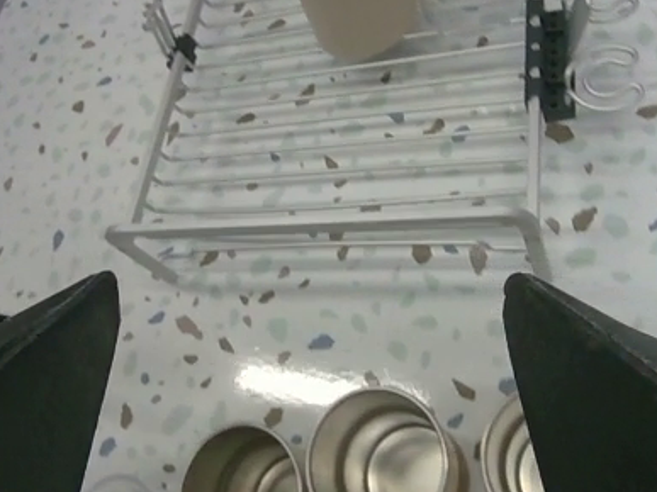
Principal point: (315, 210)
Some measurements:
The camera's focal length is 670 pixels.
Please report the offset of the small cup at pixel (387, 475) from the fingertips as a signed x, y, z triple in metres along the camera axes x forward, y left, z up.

(0.268, -0.047, -0.149)

